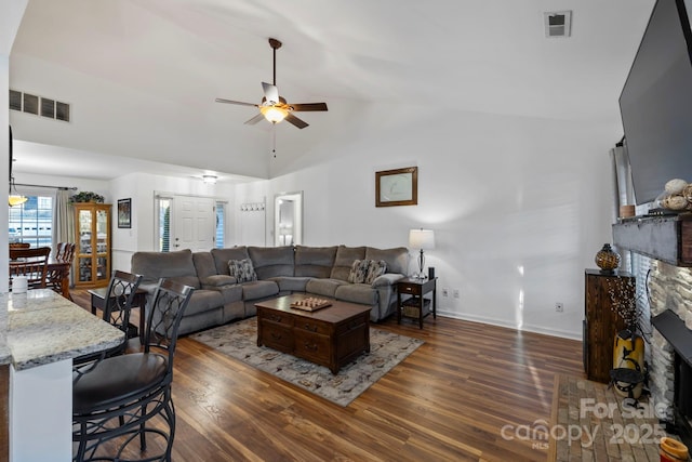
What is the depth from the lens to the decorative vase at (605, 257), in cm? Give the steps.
Edge pixels: (599, 249), (615, 270)
Physical span parallel to the image plane ≈ 21.9 cm
Span in pixels = √((615 − 599)² + (270 − 249)²) = 26 px
Focal length ≈ 330 px
Distance = focal length × physical span / span in pixels = 330 × 21.9 / 26 = 278.0 cm
